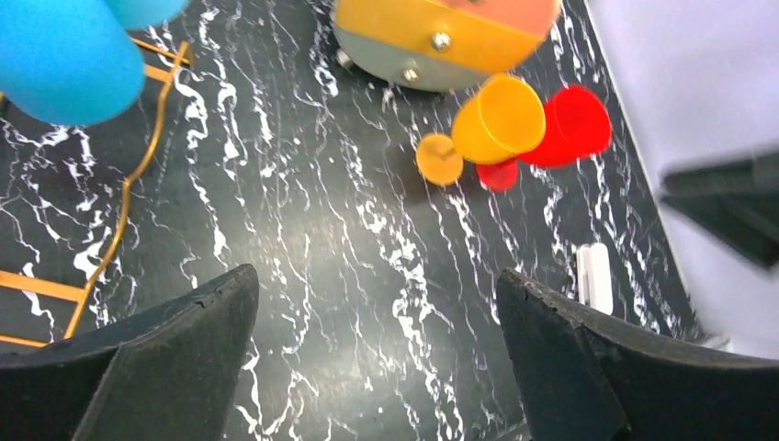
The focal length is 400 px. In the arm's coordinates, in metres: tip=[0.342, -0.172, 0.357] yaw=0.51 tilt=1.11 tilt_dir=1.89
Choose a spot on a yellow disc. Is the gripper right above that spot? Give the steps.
Yellow disc: pixel (439, 161)
Going straight down, the gripper lands at: (277, 293)
Error right in the picture ≈ 0.214 m
Error up in the picture ≈ 0.188 m
Picture right, in the arm's axes = (cos(yaw), sin(yaw)) = (cos(0.51), sin(0.51)) = (0.873, 0.488)
Picture up, in the arm's axes = (-sin(yaw), cos(yaw)) = (-0.488, 0.873)
Move = error right * picture right + error up * picture up = 0.214 * (0.873, 0.488) + 0.188 * (-0.488, 0.873) = (0.095, 0.269) m
Target = tip + move = (0.342, -0.172) + (0.095, 0.269) = (0.437, 0.097) m
Length of the move = sqrt(0.095^2 + 0.269^2) = 0.285 m
Lined up (within 0.02 m)? 0.285 >= 0.02, so no
